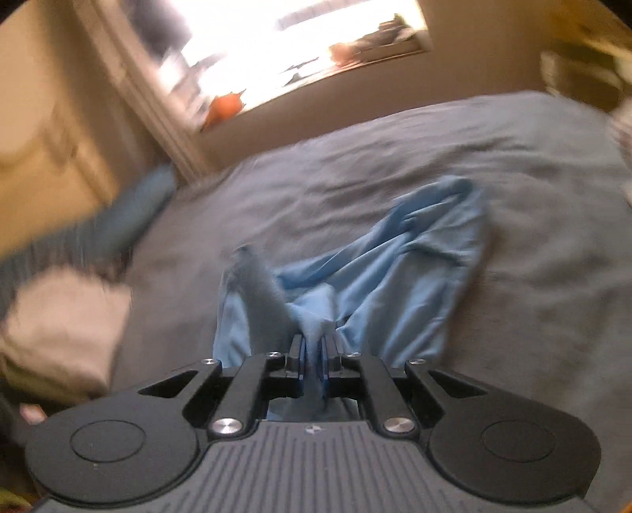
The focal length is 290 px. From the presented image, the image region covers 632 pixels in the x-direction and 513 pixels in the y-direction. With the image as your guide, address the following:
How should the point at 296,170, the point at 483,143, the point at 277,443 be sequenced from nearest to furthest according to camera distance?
the point at 277,443 → the point at 483,143 → the point at 296,170

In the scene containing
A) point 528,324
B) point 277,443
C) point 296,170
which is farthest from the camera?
point 296,170

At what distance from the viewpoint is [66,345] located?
0.372 meters

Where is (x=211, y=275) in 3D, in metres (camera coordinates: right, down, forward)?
(-0.175, 0.005, 0.480)

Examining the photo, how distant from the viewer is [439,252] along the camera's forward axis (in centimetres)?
28.0

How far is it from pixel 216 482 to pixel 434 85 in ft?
5.249

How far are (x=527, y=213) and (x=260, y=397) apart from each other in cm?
37.6

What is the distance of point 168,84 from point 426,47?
1.767 m

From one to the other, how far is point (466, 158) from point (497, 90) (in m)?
1.156

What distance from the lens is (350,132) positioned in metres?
0.779

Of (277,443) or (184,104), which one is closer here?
(277,443)

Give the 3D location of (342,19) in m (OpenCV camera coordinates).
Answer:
(0.191, -1.764, 1.493)

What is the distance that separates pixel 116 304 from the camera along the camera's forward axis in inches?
21.08

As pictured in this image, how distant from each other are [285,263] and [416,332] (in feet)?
0.733

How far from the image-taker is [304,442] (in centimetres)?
5.5

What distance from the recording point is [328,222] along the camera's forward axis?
45.5 cm

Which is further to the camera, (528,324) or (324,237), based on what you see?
(324,237)

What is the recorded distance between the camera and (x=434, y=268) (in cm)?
27.8

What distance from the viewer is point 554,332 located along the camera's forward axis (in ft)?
0.623

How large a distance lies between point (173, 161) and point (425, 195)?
1.503m

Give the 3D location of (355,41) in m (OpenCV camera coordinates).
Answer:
(0.230, -1.298, 1.275)

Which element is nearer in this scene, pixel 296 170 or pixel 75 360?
pixel 75 360

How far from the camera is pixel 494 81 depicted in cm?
104.2
